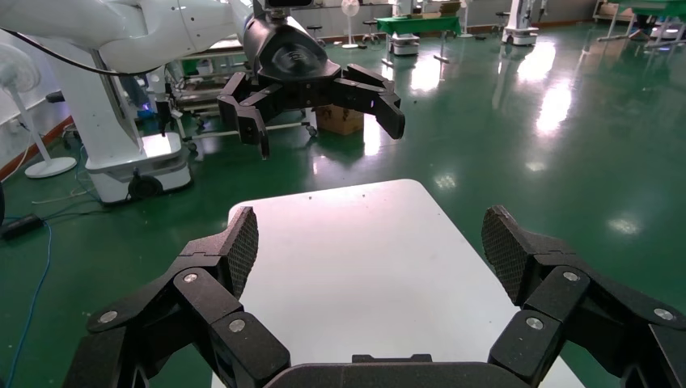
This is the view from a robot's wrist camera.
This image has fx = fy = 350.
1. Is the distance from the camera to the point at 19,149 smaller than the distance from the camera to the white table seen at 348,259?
no
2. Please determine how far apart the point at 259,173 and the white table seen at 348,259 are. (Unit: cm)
170.2 cm
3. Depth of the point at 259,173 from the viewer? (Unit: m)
2.375 m
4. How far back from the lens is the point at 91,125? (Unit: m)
1.859 m
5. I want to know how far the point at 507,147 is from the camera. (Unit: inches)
97.2 in
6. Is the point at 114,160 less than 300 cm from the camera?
yes
